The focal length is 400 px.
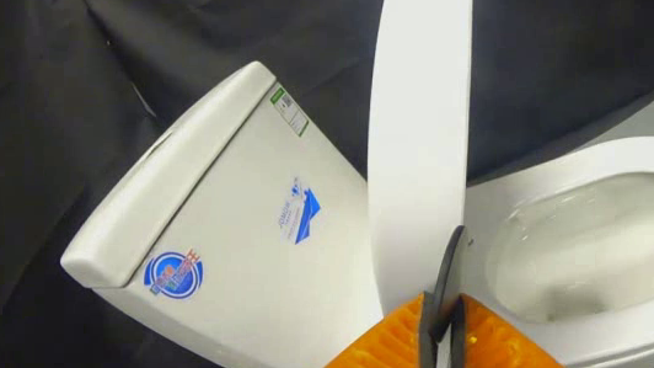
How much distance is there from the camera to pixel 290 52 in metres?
1.017

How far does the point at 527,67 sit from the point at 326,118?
0.587 meters

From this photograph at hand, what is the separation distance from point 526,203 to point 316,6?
0.790 meters

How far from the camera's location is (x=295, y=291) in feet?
1.290

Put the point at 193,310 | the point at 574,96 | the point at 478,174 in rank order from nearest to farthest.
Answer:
the point at 193,310, the point at 574,96, the point at 478,174

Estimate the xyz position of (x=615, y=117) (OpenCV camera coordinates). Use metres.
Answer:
(0.817, -0.205, 0.925)

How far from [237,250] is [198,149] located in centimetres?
11.0

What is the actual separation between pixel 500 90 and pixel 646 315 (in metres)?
0.898

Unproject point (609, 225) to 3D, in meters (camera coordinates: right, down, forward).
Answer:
(0.378, 0.080, 0.453)

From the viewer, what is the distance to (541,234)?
48.5 centimetres

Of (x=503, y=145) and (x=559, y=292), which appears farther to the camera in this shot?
(x=503, y=145)

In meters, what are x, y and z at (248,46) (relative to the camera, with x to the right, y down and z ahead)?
(-0.228, -0.406, 1.015)

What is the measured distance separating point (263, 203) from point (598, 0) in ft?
3.479

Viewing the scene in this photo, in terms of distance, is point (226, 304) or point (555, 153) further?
point (555, 153)

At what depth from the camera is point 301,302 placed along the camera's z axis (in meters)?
0.391

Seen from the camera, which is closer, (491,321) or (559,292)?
(491,321)

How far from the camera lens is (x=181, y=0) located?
946 mm

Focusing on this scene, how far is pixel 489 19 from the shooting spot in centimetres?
89.6

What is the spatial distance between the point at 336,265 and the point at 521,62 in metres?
0.859

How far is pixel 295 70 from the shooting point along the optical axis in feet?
3.424

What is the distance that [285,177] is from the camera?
0.455 metres

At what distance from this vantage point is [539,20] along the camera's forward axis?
2.865 ft

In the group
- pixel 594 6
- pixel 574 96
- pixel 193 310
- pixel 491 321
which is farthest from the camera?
pixel 574 96
